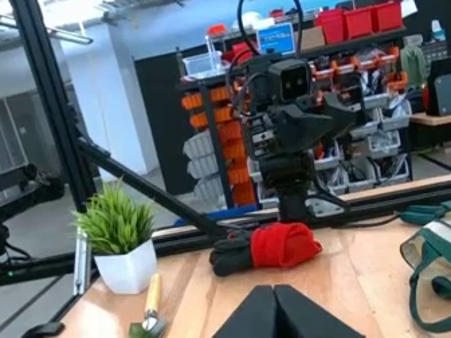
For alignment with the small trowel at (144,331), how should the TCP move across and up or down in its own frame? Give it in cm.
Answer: Left 11.0 cm and down 23.5 cm.
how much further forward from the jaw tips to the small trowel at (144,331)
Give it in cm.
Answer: Roughly 33.4 cm.
